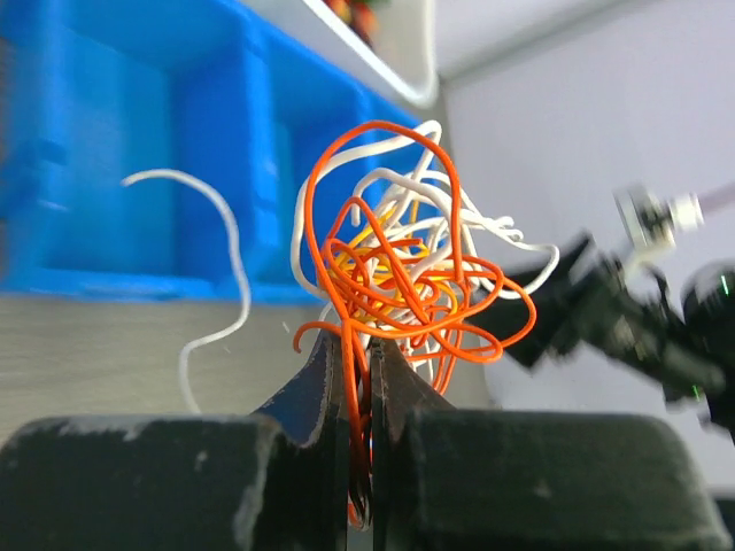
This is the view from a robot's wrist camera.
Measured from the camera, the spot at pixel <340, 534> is 7.7 centimetres away.
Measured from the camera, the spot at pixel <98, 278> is 29.4 centimetres away.
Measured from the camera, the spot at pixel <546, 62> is 89.2 centimetres away.
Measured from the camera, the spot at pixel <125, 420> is 3.4 centimetres away.
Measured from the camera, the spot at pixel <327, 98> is 49.5 centimetres away.
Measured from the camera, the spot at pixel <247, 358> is 44.6 centimetres away.
